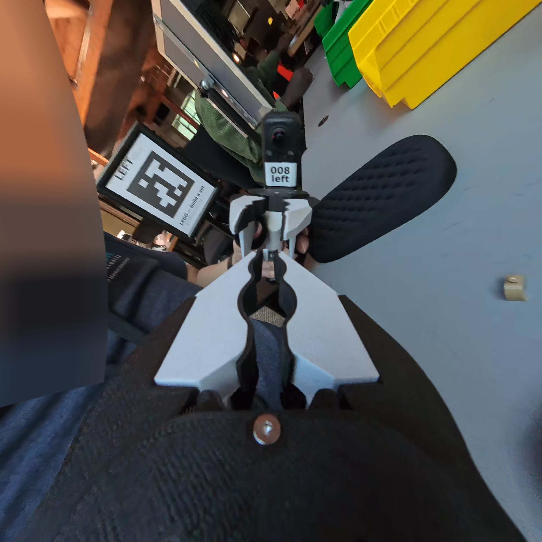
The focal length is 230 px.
How far from the camera would you say the tan brick at pixel 513,288 is in centimetres? Tell me briefly. -> That's 14.2 cm.
How far into the scene is the point at 344,218, counting from the camera in centimetres? Tell me briefly. -> The camera is 29.4 cm from the point at 344,218.
how far is it the tan brick at pixel 513,288 to the point at 478,161
Report lengths in centimetres. Tell me briefly. -> I get 13.9 cm.
I'd like to know how much farther the point at 293,75 is than the point at 485,322 from where the camera is. Report lengths in centimetres. Tell me briefly. -> Something like 78.6 cm.
Estimate the real-world distance between the point at 361,174 and the point at 344,218. Report lengths in centimetres. Tell me briefly. -> Straight line: 7.1 cm.
How far is it from the point at 143,354 over to the point at 485,322 in centimetres? Tell me briefly. -> That's roughly 20.0 cm.
Does the point at 143,354 fall at a range of less than 4.7 cm from the camera? (yes/no) -> No
How far away does the point at 361,174 sit from the point where this was shot in centimetres? Tell me briefly. -> The point at 361,174 sits about 31.0 cm away.
